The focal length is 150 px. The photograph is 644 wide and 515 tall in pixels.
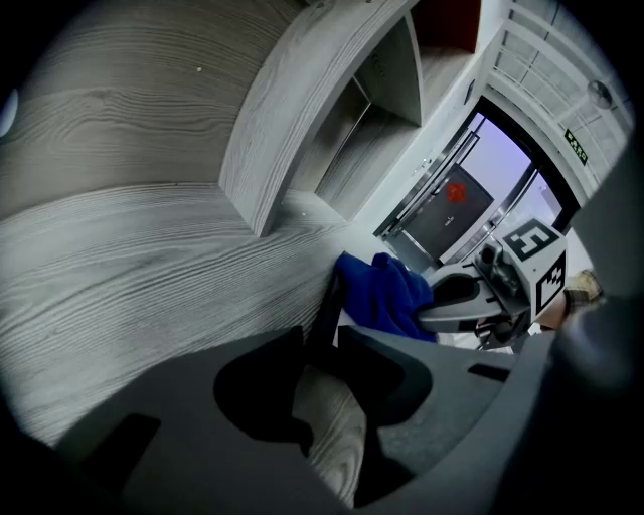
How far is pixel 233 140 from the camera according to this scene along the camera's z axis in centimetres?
15.1

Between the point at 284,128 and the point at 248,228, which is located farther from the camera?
the point at 248,228

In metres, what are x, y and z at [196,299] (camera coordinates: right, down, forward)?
(-0.095, 0.033, 0.095)

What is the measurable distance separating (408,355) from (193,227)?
8.04 inches

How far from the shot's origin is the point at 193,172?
0.151m

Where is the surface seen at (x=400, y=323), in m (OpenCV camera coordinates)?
(0.079, 0.067, 0.133)

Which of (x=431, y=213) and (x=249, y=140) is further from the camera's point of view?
(x=431, y=213)

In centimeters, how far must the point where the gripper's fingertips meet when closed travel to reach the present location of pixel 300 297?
4.7

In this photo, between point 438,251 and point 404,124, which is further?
point 438,251

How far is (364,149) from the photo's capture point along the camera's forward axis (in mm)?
291

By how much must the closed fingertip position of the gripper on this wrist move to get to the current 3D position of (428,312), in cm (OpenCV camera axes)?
(10.5, 0.6, 2.5)

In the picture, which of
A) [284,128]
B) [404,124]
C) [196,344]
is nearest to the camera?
[196,344]

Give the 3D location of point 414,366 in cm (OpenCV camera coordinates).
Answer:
(3.4, 4.0, 4.3)

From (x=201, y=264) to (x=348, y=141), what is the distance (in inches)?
14.78

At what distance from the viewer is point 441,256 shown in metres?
2.177

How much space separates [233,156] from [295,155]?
109 mm

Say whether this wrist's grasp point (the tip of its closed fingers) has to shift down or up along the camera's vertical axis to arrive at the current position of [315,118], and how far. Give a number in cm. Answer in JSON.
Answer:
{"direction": "up", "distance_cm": 15.9}

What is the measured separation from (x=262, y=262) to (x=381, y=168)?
30.2cm

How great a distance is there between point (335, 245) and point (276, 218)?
4.11 inches

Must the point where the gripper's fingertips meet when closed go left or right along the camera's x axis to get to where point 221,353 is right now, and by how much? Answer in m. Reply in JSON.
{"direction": "left", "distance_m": 0.047}

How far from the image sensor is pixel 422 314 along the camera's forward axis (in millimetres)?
139

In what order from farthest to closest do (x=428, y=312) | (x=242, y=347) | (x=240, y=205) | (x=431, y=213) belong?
1. (x=431, y=213)
2. (x=240, y=205)
3. (x=428, y=312)
4. (x=242, y=347)

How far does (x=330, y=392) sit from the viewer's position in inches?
3.64

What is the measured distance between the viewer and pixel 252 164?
0.144 m

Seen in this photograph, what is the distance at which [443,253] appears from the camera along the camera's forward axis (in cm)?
216.3

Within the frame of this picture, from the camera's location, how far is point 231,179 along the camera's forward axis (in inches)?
6.79

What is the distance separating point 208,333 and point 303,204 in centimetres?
27.7
